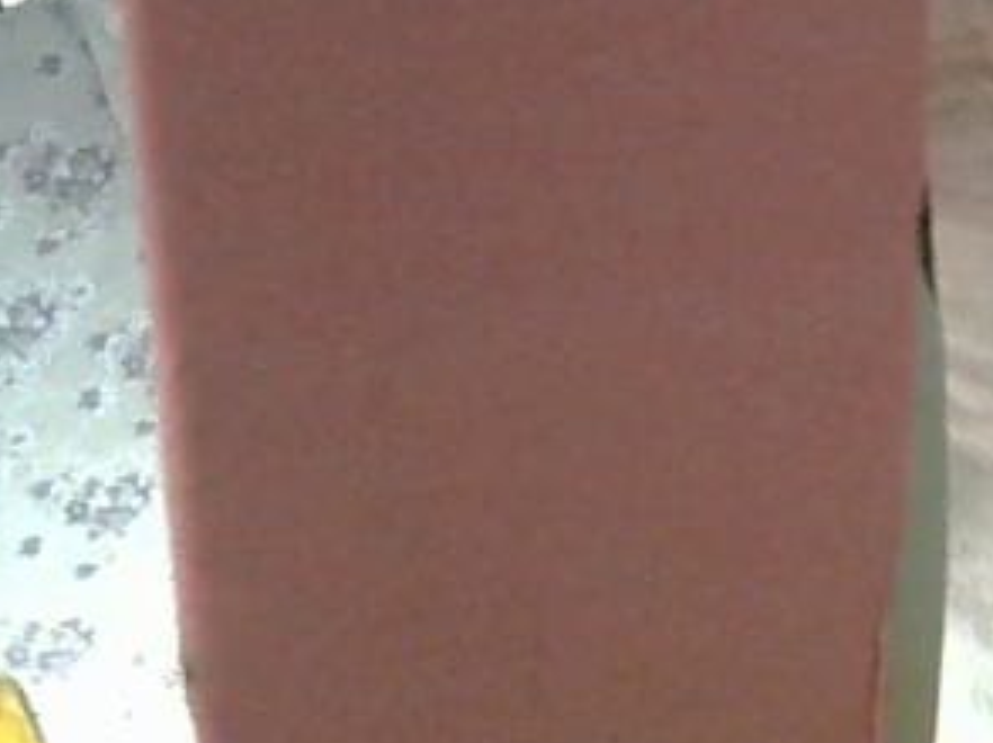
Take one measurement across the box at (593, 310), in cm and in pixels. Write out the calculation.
Actual size ≈ 3.2 cm
Edge pixels: (153, 310), (933, 310)
Size in the image = 933 - 153 = 780 px
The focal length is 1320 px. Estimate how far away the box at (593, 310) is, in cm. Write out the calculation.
Depth = focal length * actual size / size in the image = 1320 * 3.2 / 780 = 5.4 cm
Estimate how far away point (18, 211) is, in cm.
69.9
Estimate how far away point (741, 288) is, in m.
0.054
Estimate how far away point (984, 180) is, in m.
0.164
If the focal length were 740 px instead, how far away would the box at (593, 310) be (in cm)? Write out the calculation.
Depth = focal length * actual size / size in the image = 740 * 3.2 / 780 = 3.0 cm
